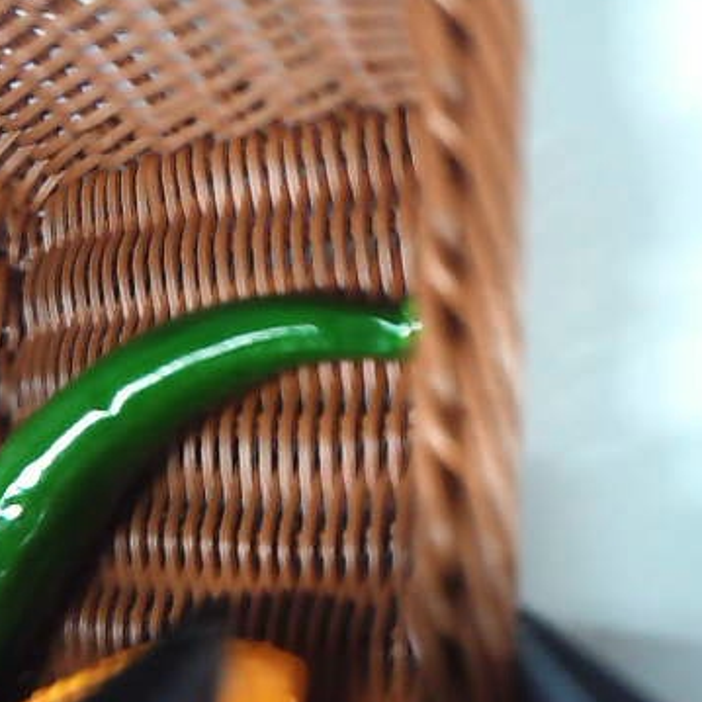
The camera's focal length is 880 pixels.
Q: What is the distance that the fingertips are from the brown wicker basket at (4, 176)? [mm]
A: 181 millimetres away.
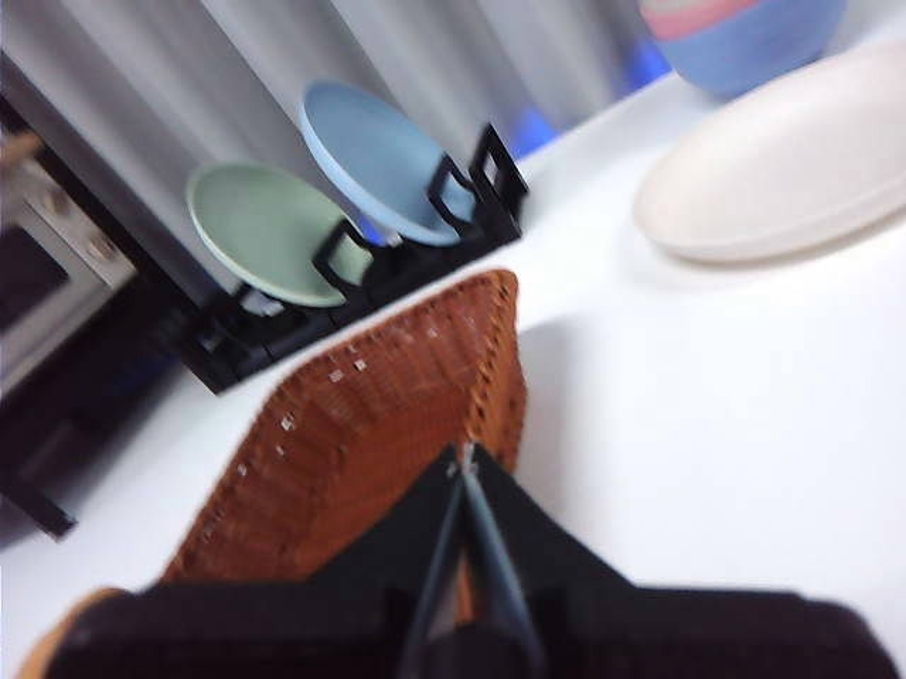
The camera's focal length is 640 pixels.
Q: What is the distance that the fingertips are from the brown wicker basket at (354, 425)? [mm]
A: 337 millimetres away.
